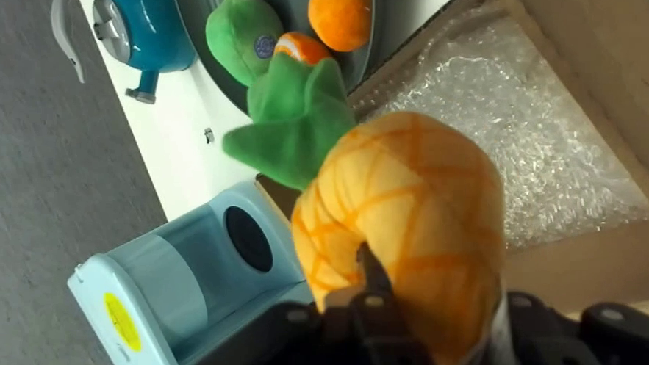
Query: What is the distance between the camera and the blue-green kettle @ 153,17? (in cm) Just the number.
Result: 56
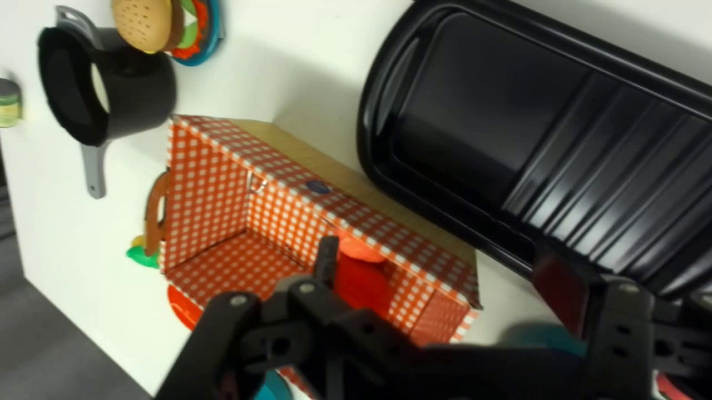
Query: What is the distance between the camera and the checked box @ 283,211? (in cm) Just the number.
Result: 41
